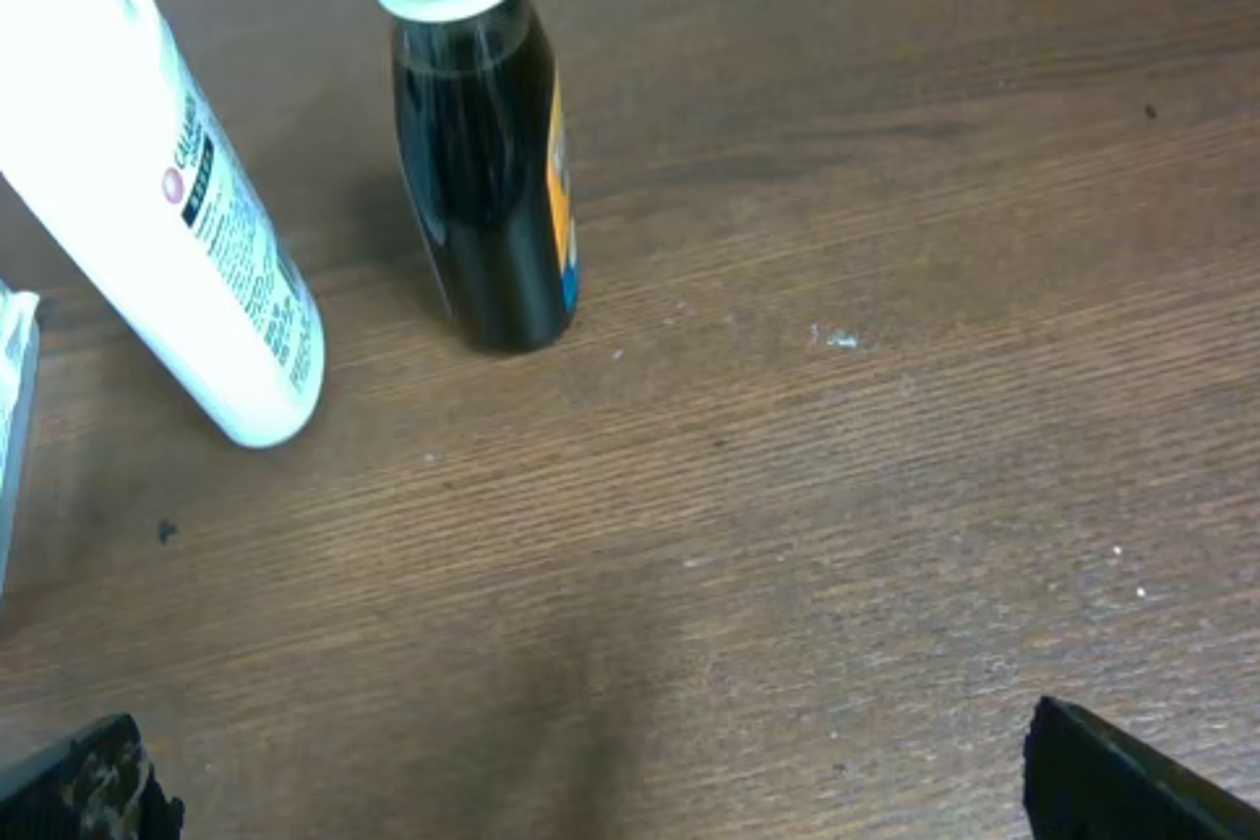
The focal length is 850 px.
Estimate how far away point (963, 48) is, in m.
0.27
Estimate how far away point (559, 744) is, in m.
0.18
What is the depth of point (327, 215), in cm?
26.3
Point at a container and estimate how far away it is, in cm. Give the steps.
Pixel: (118, 160)
Edge pixels: (55, 237), (227, 143)
Size in the image = √((227 - 55)² + (237 - 143)²) = 196 px
Physical size ≈ 3.7 cm
Depth = focal length · physical size / size in the image = 850 · 3.7 / 196 = 16.0 cm
